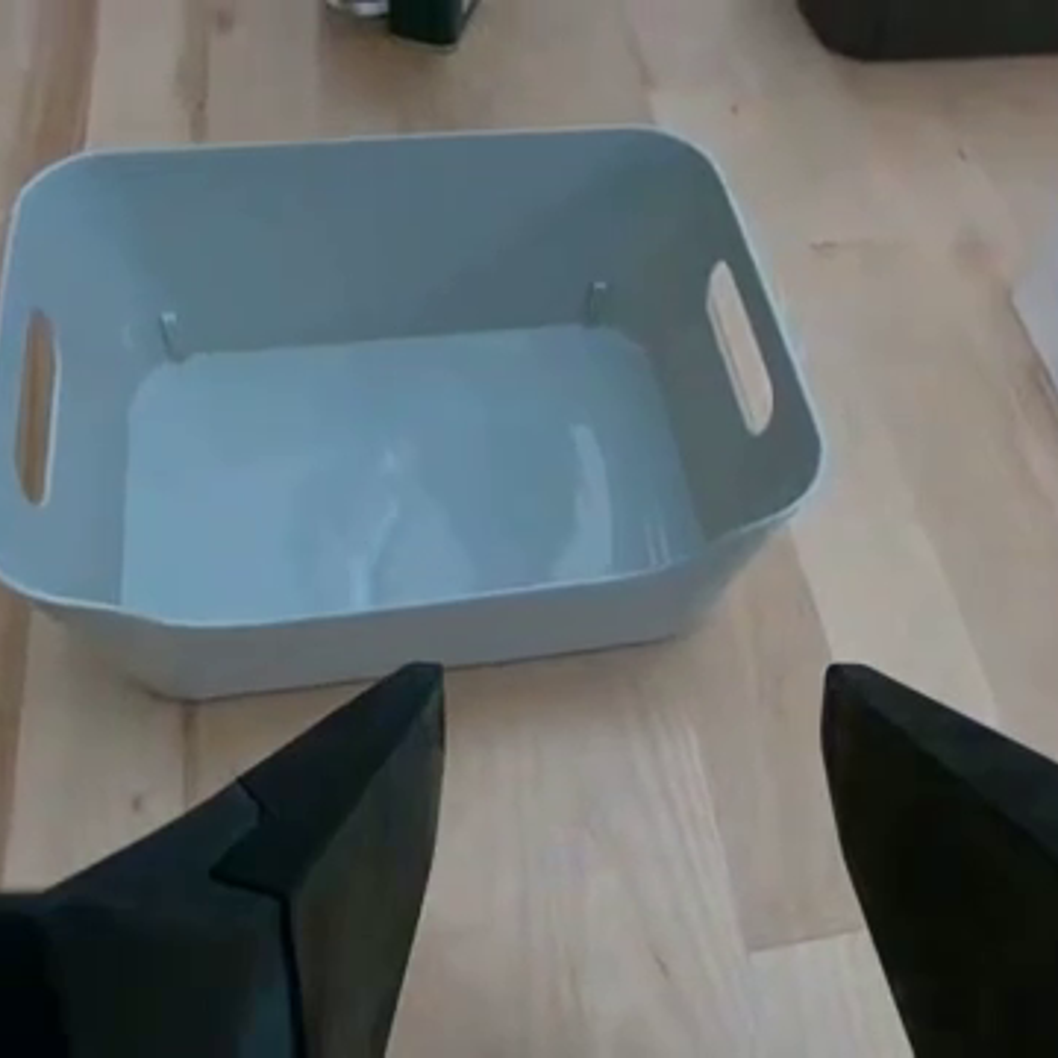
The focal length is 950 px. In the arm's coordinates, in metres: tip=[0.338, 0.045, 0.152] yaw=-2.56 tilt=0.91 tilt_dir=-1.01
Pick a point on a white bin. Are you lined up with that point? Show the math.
White bin: pixel (409, 451)
Spot straight below the gripper: (571, 925)
Error right in the picture ≈ -0.052 m
Error up in the picture ≈ 0.144 m
Picture right, in the arm's axes = (cos(yaw), sin(yaw)) = (cos(-2.56), sin(-2.56)) = (-0.836, -0.549)
Picture up, in the arm's axes = (-sin(yaw), cos(yaw)) = (0.549, -0.836)
Move = error right × picture right + error up × picture up = -0.052 × (-0.836, -0.549) + 0.144 × (0.549, -0.836) = (0.123, -0.092) m
Goal = tip + move = (0.338, 0.045) + (0.123, -0.092) = (0.461, -0.047) m
Length of the move = √(0.123² + (-0.092)²) = 0.154 m
Lined up (within 0.02 m)? 0.154 ≥ 0.02, so no
